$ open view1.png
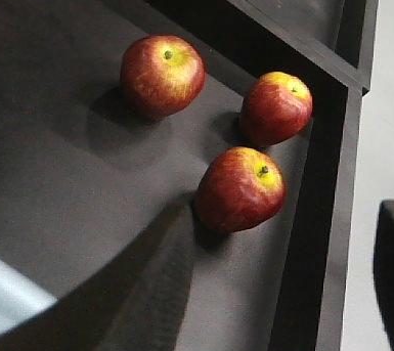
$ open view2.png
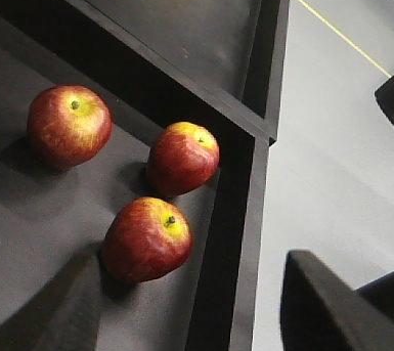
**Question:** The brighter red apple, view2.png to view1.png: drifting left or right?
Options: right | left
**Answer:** right

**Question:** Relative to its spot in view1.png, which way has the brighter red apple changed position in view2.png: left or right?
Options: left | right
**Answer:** left

